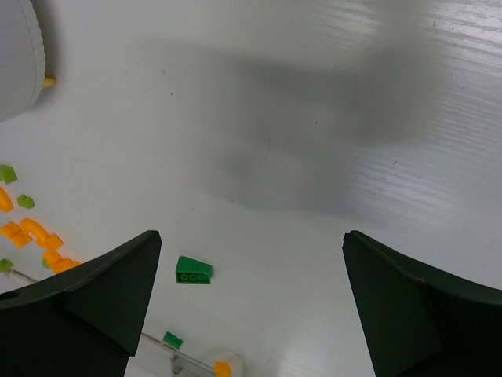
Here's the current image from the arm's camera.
Someone behind the camera has a finger on the green lego at (192, 271). Should I tell them to slide it left or right to reach the green brick at (25, 202)?
A. right
B. left
B. left
Nudging the green brick at (25, 202) so it sits nearer the image's vertical centre line means moving it which way, left or right?
A. right
B. left
A. right
If you tore the picture into two strips with a vertical tear separating the orange lego at (5, 203) from the green lego at (192, 271), which strip would the green lego at (192, 271) be on, the right or left strip?
A. left
B. right
B. right
